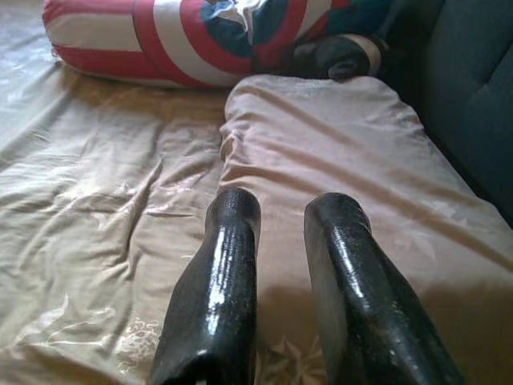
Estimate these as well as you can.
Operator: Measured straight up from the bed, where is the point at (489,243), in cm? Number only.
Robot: 14.7
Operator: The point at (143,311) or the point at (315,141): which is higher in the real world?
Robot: point at (315,141)
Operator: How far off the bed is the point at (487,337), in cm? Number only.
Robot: 8.3
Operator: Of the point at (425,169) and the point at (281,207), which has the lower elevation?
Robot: point at (281,207)
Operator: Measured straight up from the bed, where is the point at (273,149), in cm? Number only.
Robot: 10.8
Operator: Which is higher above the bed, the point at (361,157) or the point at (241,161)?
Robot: point at (361,157)
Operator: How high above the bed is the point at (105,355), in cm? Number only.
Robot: 0.0
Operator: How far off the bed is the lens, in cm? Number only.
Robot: 40.8
